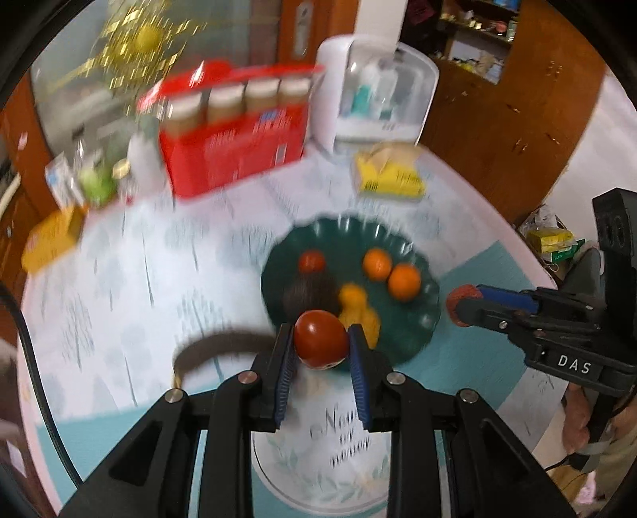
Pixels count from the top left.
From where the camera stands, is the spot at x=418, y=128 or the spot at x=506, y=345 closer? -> spot at x=506, y=345
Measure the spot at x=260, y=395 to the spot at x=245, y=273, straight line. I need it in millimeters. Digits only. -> 270
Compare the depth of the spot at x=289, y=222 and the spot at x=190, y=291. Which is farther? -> spot at x=289, y=222
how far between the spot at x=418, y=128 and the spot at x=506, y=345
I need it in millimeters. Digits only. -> 499
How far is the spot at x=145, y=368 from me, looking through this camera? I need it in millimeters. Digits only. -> 232
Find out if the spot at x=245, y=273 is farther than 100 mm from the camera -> Yes.
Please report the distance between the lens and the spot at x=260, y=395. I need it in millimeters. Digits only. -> 73
